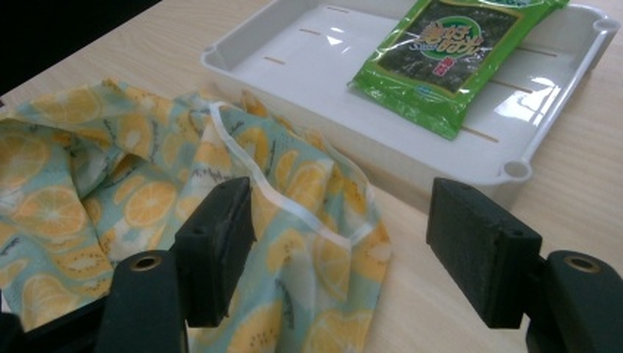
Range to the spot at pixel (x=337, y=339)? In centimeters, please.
I'd say 16.5 centimeters.
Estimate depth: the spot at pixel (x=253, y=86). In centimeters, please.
29.2 centimeters from the camera.
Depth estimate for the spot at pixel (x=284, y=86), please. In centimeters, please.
Somewhere near 33.9 centimeters.
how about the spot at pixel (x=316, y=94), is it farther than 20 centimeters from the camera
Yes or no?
Yes
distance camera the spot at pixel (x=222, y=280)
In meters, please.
I'd estimate 0.071 meters.
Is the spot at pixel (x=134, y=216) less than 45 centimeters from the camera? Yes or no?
Yes
